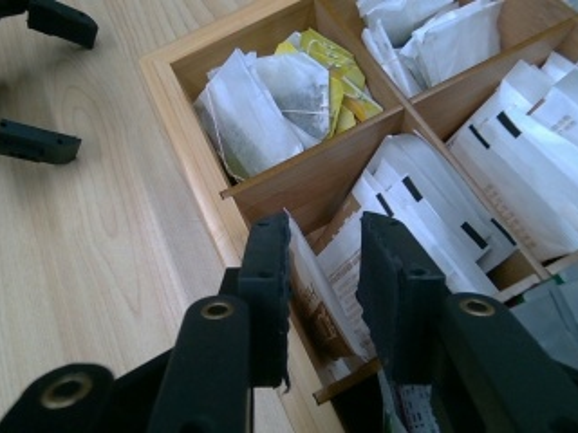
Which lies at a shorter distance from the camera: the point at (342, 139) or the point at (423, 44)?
the point at (342, 139)

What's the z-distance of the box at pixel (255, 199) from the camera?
5.5 inches

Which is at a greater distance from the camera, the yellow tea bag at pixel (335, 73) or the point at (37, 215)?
the point at (37, 215)

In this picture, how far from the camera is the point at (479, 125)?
5.2 inches

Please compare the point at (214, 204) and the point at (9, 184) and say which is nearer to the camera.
the point at (214, 204)

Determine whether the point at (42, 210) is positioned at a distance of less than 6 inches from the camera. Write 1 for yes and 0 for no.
0

